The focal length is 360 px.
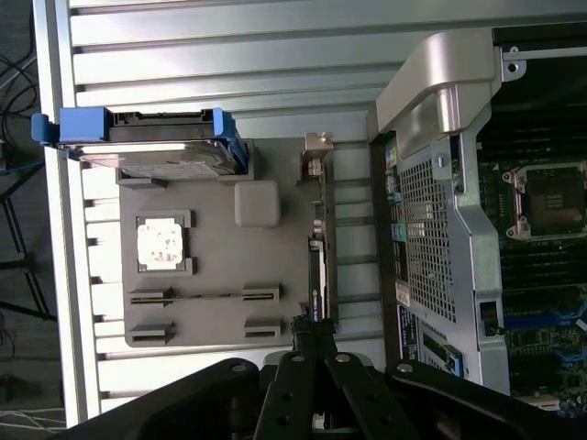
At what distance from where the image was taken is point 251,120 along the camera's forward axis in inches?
14.76

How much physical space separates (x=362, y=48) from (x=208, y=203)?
227 millimetres

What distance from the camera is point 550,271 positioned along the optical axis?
353 millimetres

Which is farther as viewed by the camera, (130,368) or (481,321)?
(130,368)

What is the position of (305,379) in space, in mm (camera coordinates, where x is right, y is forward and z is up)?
(3, 87, -38)

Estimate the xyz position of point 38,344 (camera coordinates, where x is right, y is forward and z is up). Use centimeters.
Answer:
(-86.0, 121.0, -40.6)

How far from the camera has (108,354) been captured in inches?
14.80

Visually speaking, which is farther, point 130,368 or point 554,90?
point 130,368

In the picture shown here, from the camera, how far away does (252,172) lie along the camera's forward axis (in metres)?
0.33

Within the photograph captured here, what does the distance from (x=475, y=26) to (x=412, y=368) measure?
40.7cm

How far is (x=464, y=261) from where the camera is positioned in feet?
0.70

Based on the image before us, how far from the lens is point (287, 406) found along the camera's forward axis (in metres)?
0.08

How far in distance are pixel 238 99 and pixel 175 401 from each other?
342 millimetres

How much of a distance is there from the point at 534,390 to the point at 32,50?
1.59m

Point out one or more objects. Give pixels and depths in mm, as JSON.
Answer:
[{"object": "silvery bracket", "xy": [316, 154], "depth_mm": 271}, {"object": "thin dark strip", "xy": [316, 260], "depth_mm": 292}]

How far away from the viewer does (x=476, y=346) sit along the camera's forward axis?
8.19 inches

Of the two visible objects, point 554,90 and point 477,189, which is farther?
point 554,90

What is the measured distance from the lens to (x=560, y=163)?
1.168 ft
